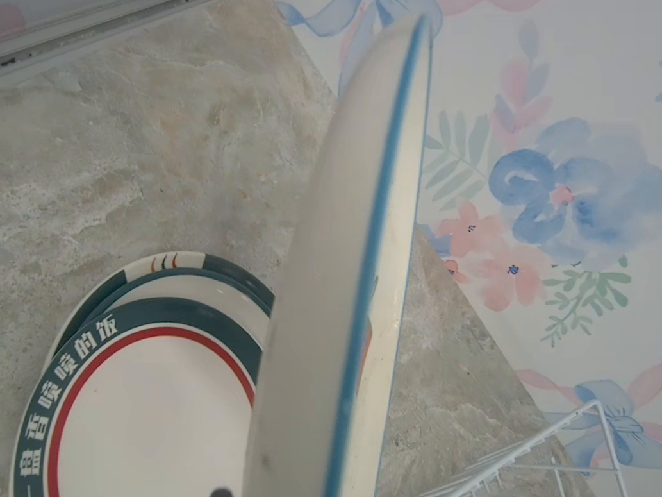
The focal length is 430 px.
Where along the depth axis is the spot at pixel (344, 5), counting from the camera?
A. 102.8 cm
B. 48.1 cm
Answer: B.
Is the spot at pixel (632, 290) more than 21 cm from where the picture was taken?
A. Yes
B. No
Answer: A.
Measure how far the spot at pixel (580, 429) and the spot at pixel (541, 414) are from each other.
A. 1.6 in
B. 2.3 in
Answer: B.
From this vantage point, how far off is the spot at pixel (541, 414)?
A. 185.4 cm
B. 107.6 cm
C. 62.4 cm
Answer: C.
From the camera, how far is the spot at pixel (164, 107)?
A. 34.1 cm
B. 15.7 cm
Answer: A.
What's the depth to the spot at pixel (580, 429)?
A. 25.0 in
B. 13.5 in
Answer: A.
